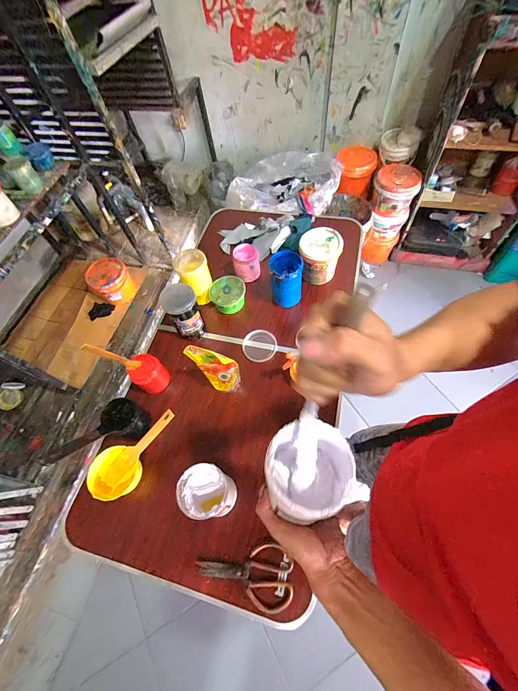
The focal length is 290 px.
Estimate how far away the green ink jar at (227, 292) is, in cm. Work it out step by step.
Opposite edges: (227, 275), (227, 314)
Physical size: about 12.5 cm
Size in the image = 314 - 275 = 39 px
Depth = focal length * physical size / size in the image = 290 * 12.5 / 39 = 92.9 cm
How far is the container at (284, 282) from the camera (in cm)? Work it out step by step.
Opposite edges: (286, 249), (286, 308)
Physical size: about 18.0 cm
Size in the image = 308 - 249 = 59 px
Depth = focal length * physical size / size in the image = 290 * 18.0 / 59 = 88.5 cm
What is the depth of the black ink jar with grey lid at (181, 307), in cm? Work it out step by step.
Opposite edges: (168, 285), (200, 337)
Physical size: about 17.6 cm
Size in the image = sqrt((200 - 168)^2 + (337 - 285)^2) = 61 px
Depth = focal length * physical size / size in the image = 290 * 17.6 / 61 = 83.7 cm
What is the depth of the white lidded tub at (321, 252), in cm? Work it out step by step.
Opposite edges: (321, 226), (321, 285)
Physical size: about 18.6 cm
Size in the image = 285 - 226 = 59 px
Depth = focal length * physical size / size in the image = 290 * 18.6 / 59 = 91.4 cm
